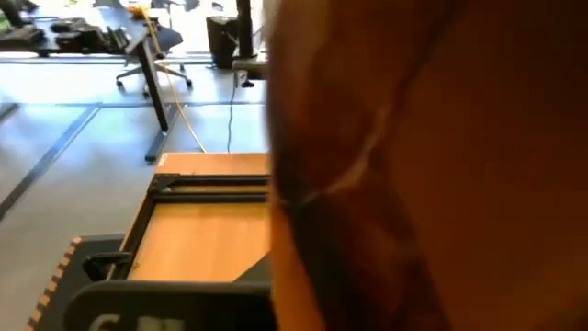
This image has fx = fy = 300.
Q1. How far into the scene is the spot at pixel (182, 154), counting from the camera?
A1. About 80 centimeters.

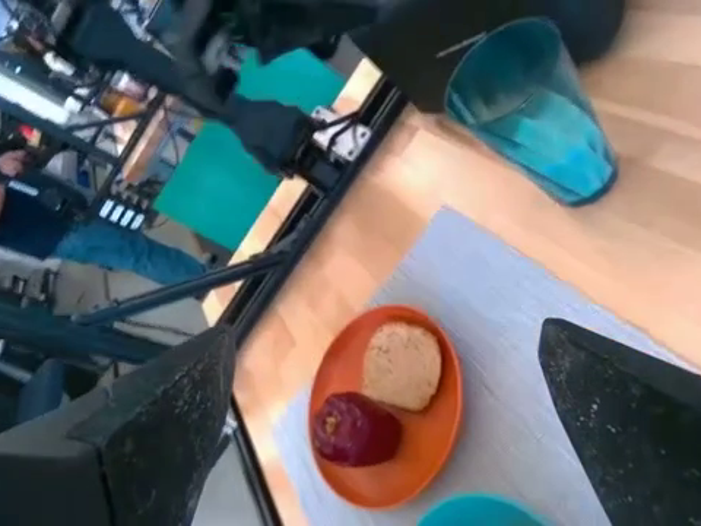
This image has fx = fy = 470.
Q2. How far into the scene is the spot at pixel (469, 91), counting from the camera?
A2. About 38 centimeters.

